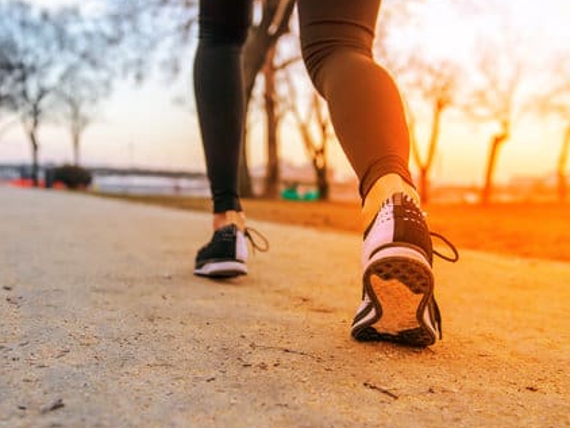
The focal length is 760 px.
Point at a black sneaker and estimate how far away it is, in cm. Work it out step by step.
Pixel: (399, 277)
Edges: (399, 343), (400, 193)
Size in the image = sqrt((400 - 399)^2 + (343 - 193)^2) = 150 px
Physical size ≈ 17.0 cm
Distance = focal length * physical size / size in the image = 760 * 17.0 / 150 = 86.1 cm
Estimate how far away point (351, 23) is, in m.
1.028
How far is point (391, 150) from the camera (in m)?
0.945
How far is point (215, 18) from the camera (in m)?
1.234
